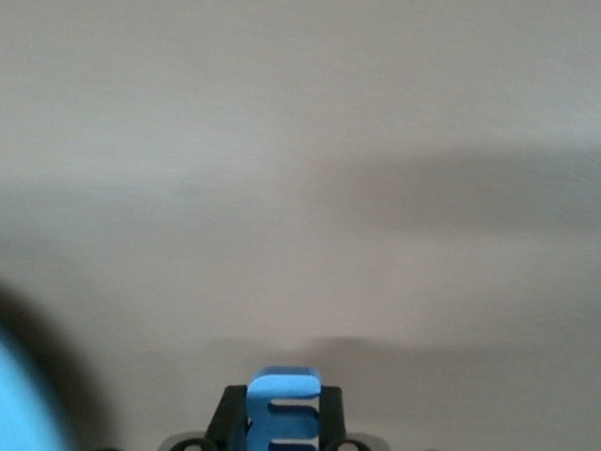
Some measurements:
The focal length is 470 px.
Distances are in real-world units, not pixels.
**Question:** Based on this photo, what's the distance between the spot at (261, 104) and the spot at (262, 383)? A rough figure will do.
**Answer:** 4 inches.

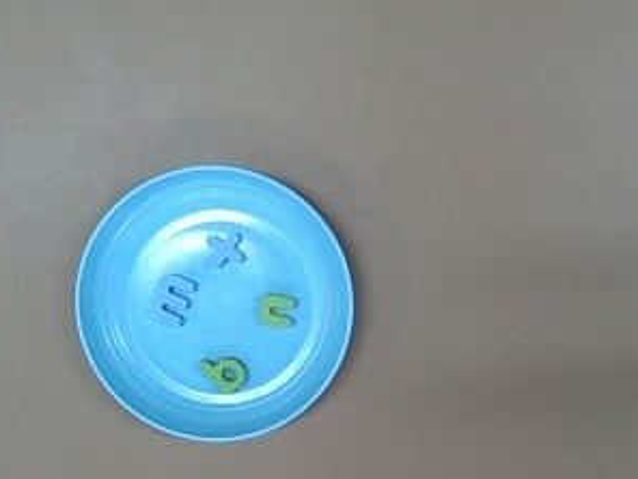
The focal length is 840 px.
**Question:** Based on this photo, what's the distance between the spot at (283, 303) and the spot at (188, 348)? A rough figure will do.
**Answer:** 3 inches.

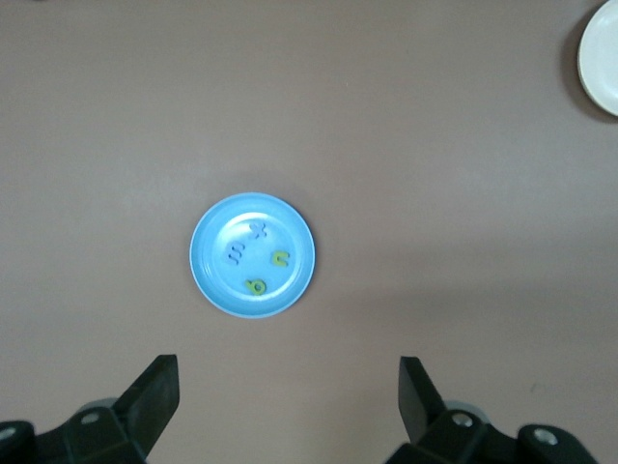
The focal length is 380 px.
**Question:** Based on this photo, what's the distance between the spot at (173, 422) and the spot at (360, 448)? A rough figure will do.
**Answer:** 13 inches.

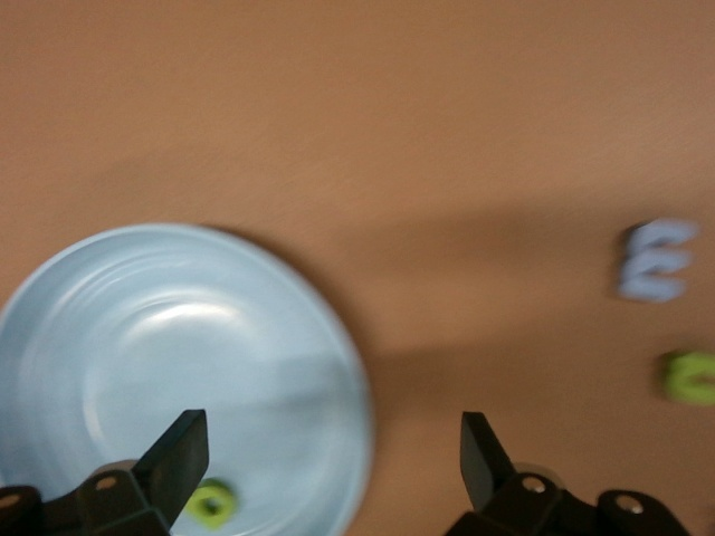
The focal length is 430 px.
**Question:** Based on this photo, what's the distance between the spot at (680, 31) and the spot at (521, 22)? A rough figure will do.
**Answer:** 3 inches.

